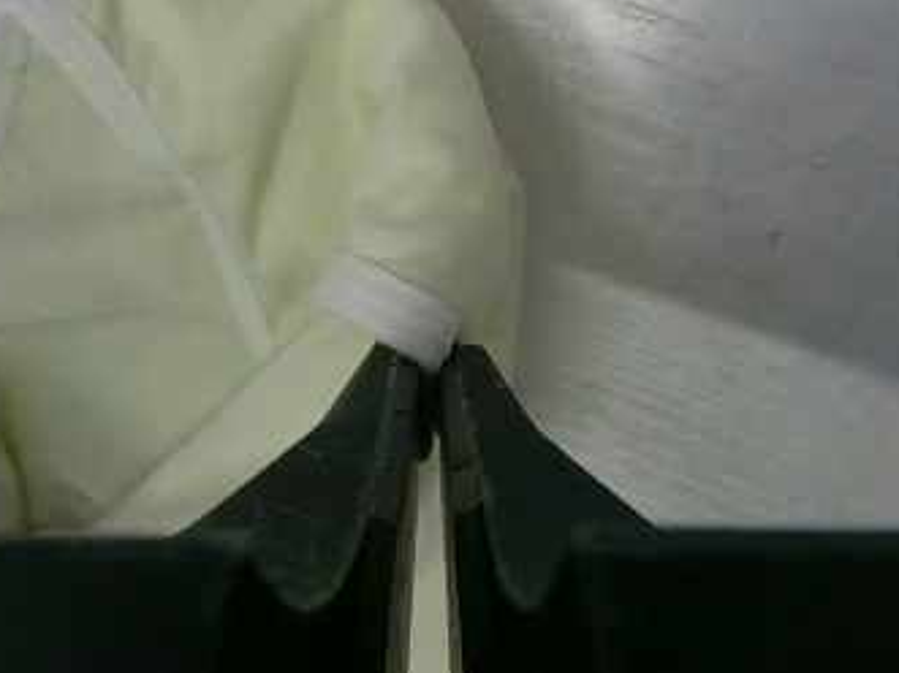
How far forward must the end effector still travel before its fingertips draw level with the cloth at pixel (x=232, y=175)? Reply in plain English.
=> Roughly 34 millimeters ahead of the tips.
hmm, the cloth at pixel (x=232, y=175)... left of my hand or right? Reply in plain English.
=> The cloth at pixel (x=232, y=175)? left.
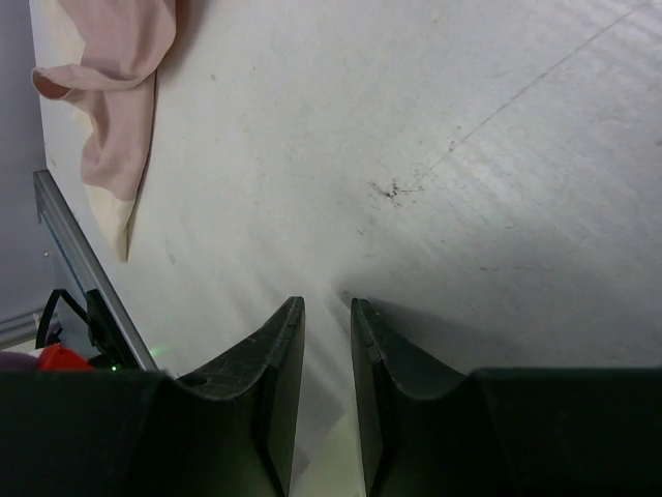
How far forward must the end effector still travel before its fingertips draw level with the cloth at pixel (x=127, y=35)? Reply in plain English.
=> Roughly 135 millimeters ahead of the tips.
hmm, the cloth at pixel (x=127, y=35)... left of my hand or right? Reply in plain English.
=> The cloth at pixel (x=127, y=35)? left.
